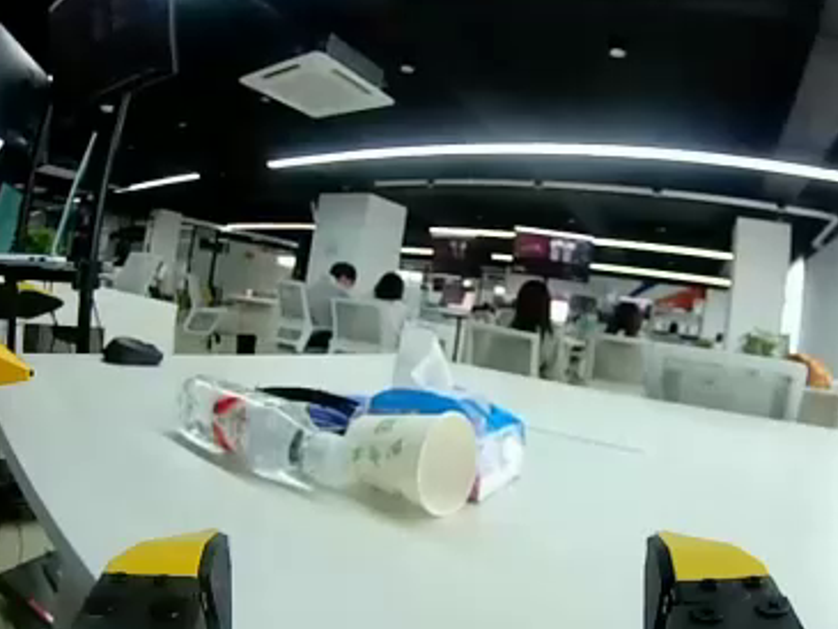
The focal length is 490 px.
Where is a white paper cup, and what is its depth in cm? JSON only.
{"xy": [407, 455], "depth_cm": 32.6}
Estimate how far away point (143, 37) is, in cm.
69.6
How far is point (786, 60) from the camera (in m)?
2.23
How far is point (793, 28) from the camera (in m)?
1.92
